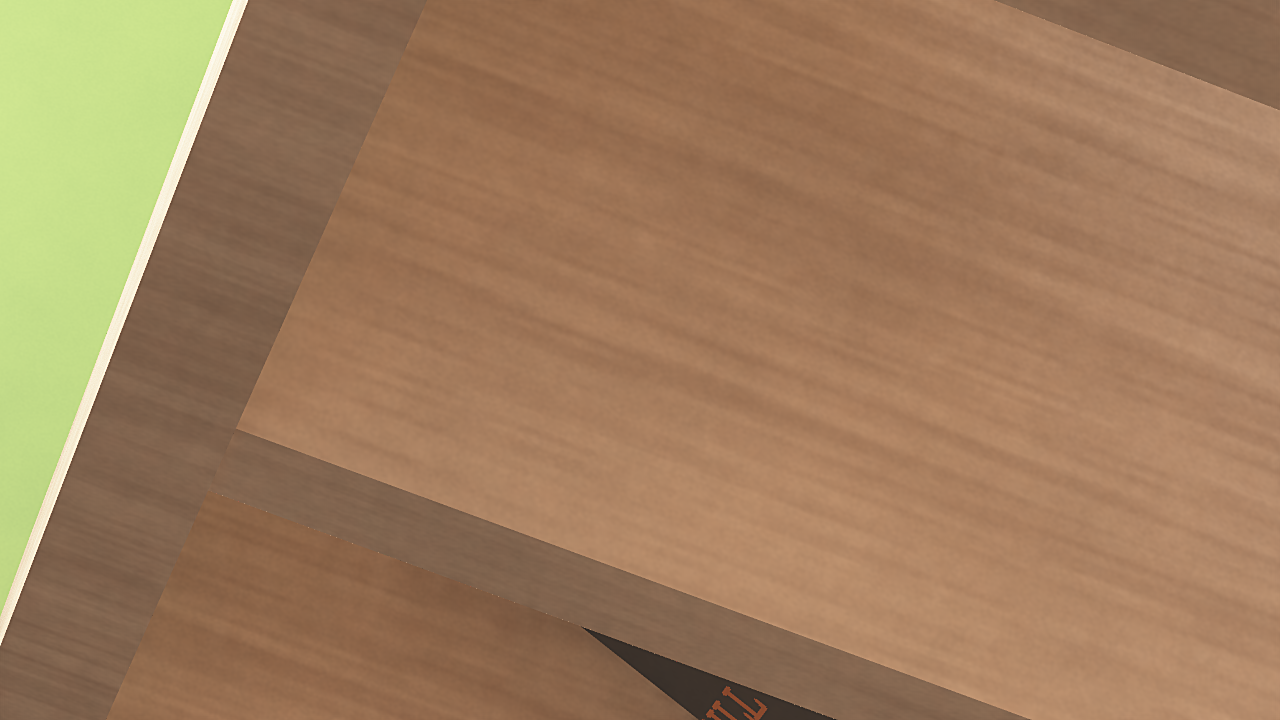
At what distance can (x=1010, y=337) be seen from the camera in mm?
523

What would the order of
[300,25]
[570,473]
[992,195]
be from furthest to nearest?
[992,195], [570,473], [300,25]

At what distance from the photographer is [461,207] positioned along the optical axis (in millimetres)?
510

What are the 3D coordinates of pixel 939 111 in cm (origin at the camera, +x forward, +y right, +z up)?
(53.5, 3.6, 2.9)

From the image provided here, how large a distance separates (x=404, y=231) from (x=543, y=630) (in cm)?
14.4

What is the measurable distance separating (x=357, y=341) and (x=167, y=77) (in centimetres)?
51.0

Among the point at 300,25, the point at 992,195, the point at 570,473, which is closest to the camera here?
the point at 300,25

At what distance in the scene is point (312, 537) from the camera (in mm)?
636

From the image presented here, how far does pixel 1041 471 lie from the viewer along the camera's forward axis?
1.691 feet

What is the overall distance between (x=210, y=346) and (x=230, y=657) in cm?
15.5

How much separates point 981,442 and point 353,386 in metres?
0.073

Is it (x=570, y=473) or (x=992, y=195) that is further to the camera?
(x=992, y=195)

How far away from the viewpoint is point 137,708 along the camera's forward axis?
24.27 inches

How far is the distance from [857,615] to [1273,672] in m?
0.050

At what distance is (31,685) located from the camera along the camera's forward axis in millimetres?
552

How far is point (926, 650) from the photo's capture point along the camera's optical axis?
50.0 centimetres

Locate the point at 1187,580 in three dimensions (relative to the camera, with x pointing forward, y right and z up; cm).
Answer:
(51.4, 6.2, -2.5)

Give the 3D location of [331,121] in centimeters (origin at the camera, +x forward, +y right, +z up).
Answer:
(43.5, -3.0, 2.3)

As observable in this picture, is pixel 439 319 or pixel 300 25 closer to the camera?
pixel 300 25

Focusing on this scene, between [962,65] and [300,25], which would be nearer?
[300,25]

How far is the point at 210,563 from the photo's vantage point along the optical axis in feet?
2.067

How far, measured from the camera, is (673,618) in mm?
500

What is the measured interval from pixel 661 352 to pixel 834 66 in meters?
0.047
